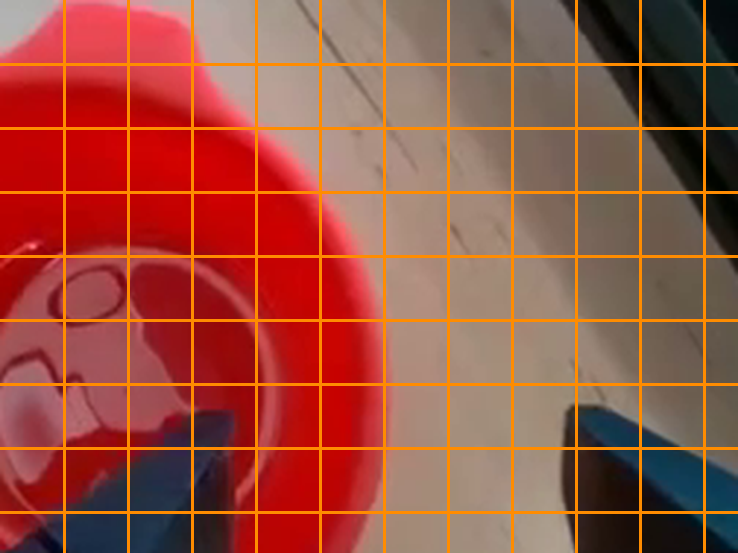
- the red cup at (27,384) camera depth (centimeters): 14.1
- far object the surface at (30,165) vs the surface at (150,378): surface at (150,378)
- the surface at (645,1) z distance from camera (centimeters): 14.1
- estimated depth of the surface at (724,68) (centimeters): 14.0
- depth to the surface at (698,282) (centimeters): 15.4
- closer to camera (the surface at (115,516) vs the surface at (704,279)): surface at (115,516)
